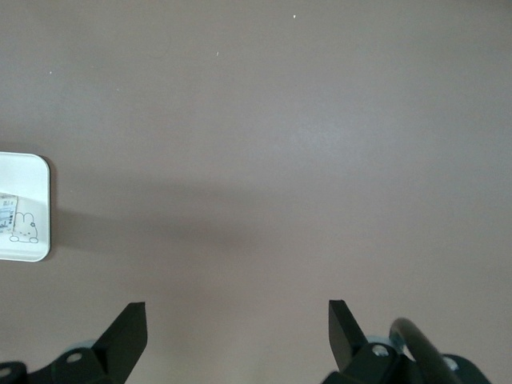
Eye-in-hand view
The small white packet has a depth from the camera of 62.2 centimetres.
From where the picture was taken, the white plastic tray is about 61.2 centimetres away.
